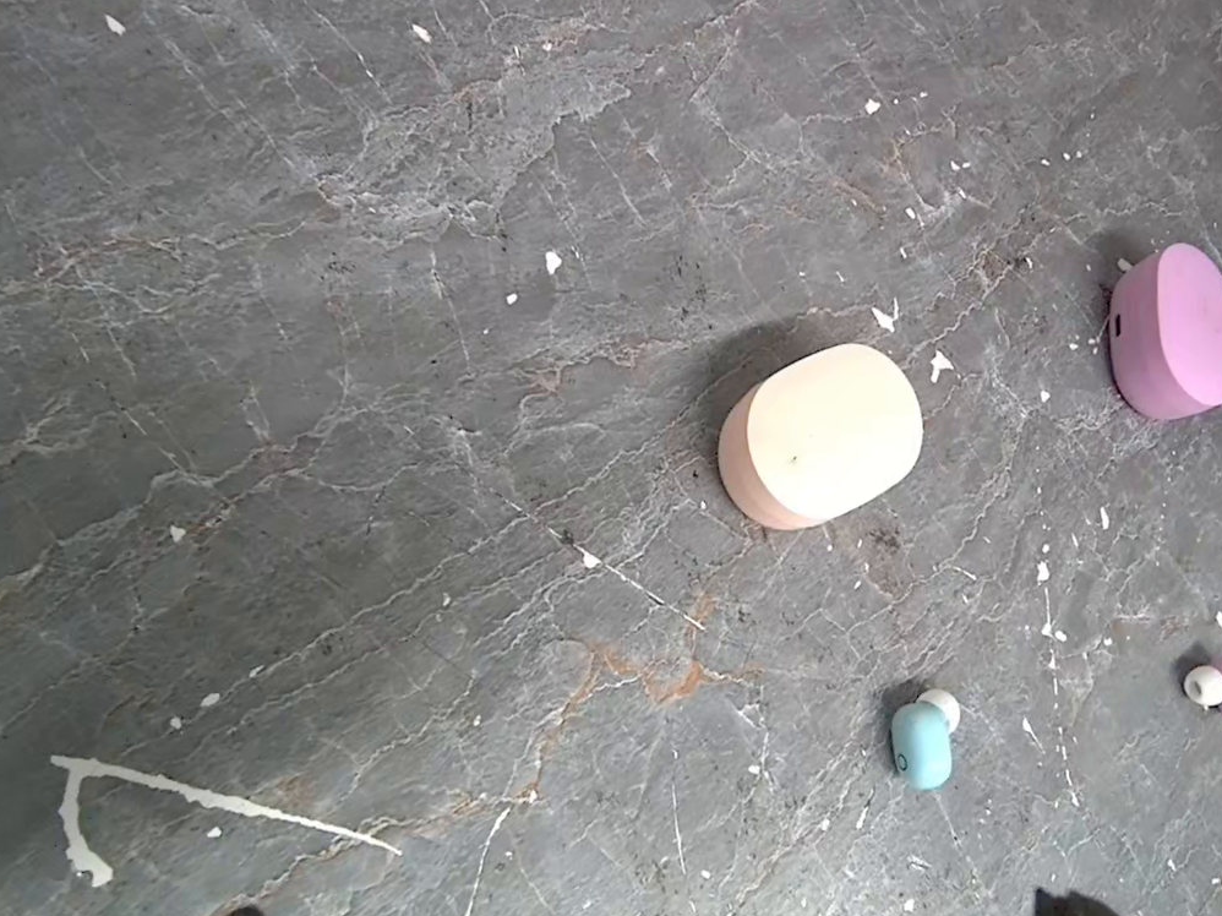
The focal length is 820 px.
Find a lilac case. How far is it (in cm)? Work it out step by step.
Pixel: (1172, 334)
Endpoints: (1160, 251), (1183, 417)
Apparent size = √((1183 − 1160)² + (417 − 251)²) = 168 px
Real size ≈ 5.7 cm
Depth = focal length × real size / apparent size = 820 × 5.7 / 168 = 27.8 cm
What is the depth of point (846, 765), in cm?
23.0
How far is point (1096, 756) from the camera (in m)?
0.266
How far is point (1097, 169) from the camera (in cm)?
33.2
